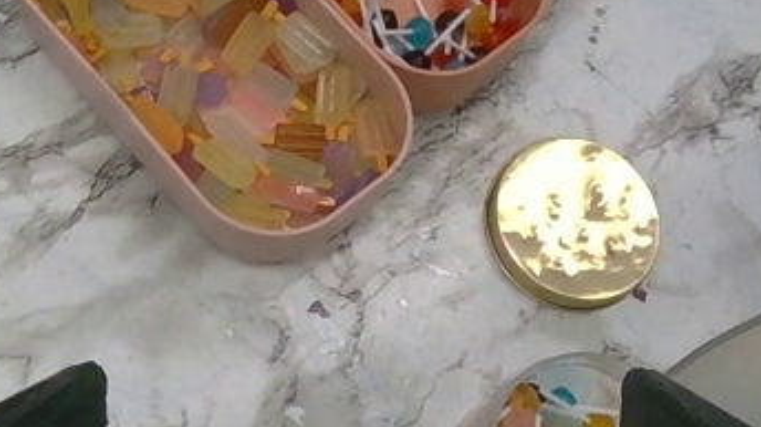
how far ahead of the gripper tips is the gold lid at (x=574, y=217) along its axis
A. 20.0 cm
B. 13.2 cm
C. 30.2 cm

A

If you want to line up with the gold lid at (x=574, y=217), is it a left or a right move?
A. left
B. right

B

